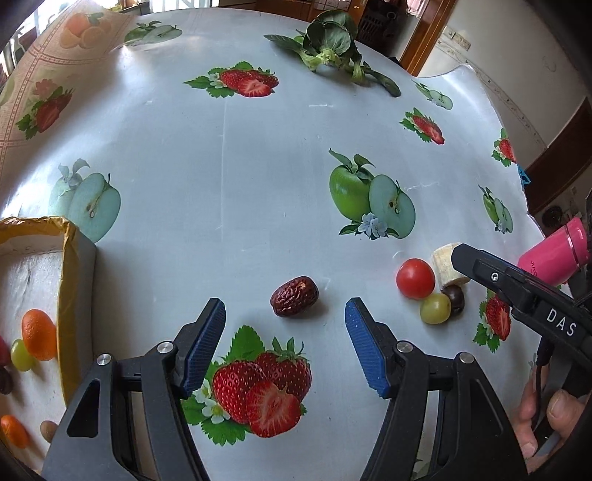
<question>Looking at this photo, what's the depth of the wrinkled red date at (293, 295) in inches? Just the number.</question>
<answer>5.0</answer>
<question>Please identify which of point (213, 85) and point (363, 412) is nearest the camera.</question>
<answer>point (363, 412)</answer>
<question>What is the distance between the camera and point (390, 279) in inches? Just the number.</question>
<answer>6.3</answer>
<question>What's the distance to point (253, 100) from the camera position in inches? Just the number.</question>
<answer>7.1</answer>
<question>What's the range from the camera to point (369, 152) in inches? Just the number.</question>
<answer>7.8</answer>
